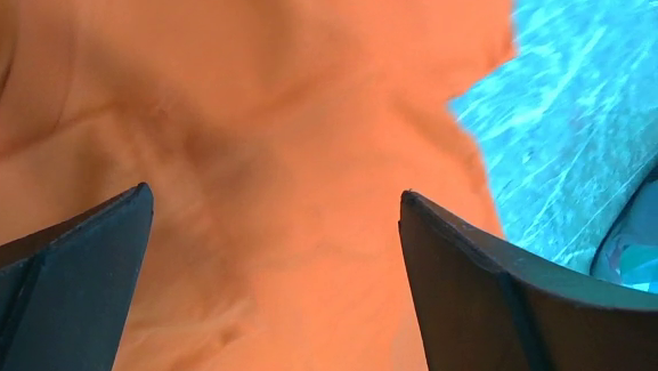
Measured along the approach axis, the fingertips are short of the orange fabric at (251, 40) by 8 cm.
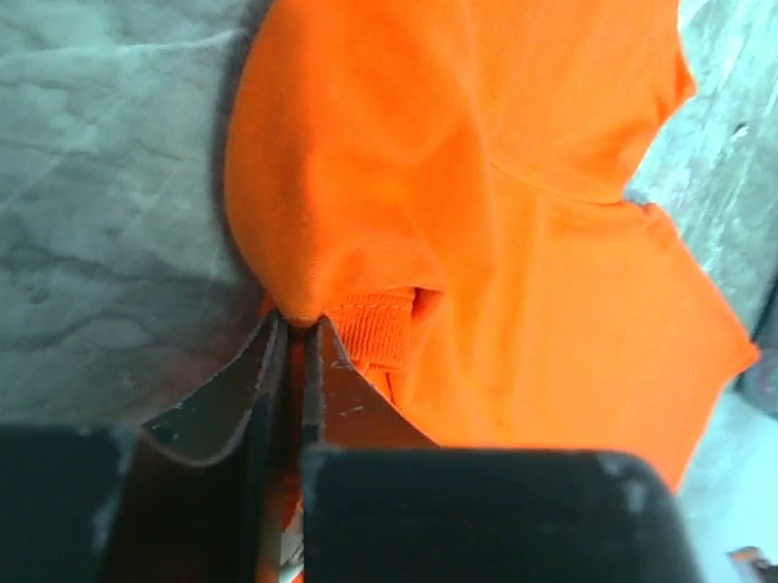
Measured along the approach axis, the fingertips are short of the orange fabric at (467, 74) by 6 cm.
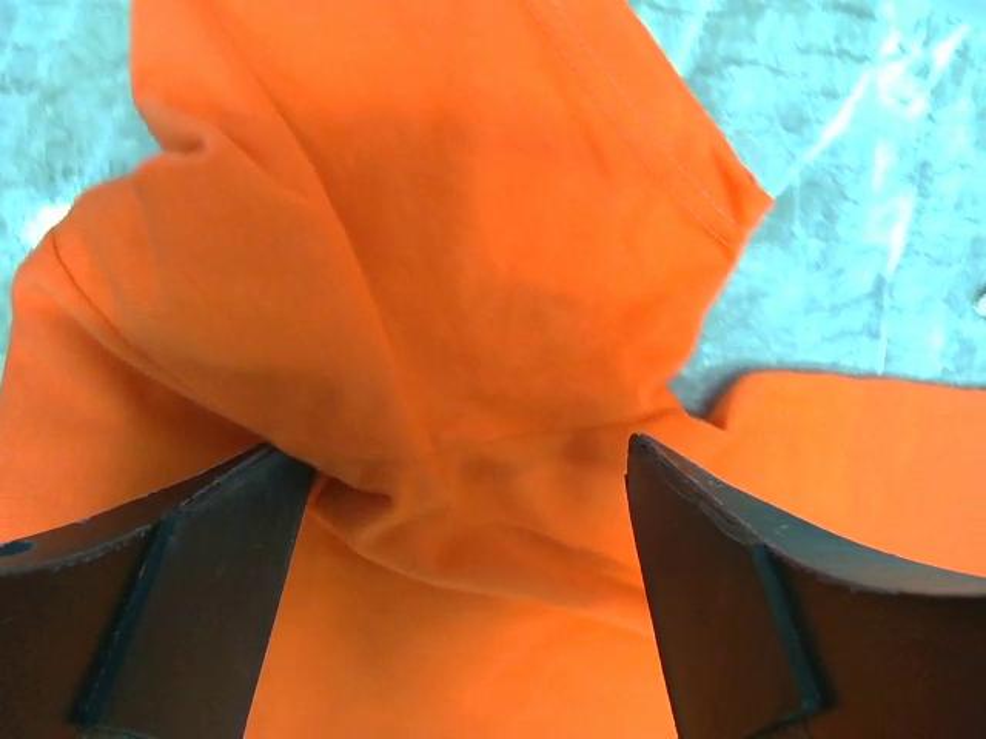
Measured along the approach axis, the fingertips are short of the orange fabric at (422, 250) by 4 cm.
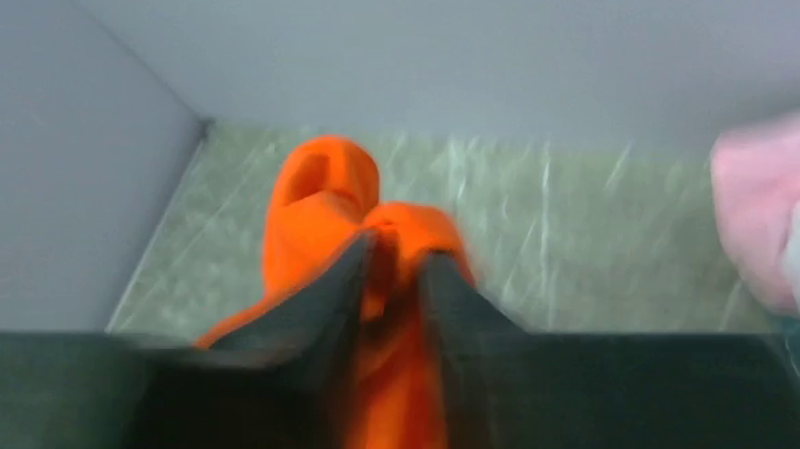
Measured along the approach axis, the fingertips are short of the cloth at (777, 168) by 20 cm.
